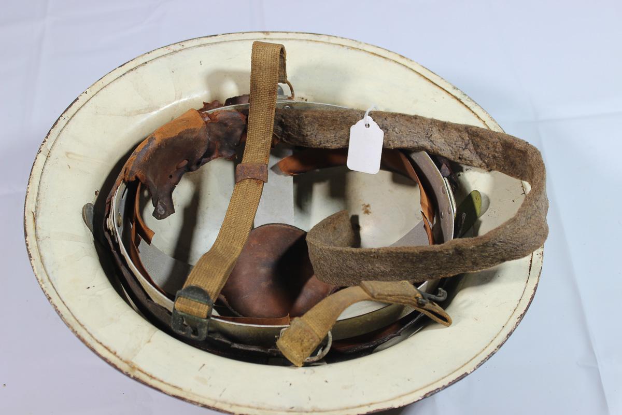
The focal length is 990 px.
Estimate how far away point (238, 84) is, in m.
0.643
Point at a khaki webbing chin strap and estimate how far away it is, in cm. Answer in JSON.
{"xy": [240, 196], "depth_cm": 59.5}
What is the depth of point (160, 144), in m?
0.592
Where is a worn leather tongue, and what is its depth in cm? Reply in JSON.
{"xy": [274, 274], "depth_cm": 65.6}
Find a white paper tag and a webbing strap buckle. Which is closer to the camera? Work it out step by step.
White paper tag: pixel (365, 146), depth ≈ 60.2 cm
Webbing strap buckle: pixel (189, 320), depth ≈ 53.0 cm
Compare the depths: 53.0 < 60.2
Closer: webbing strap buckle
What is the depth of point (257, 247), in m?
0.667
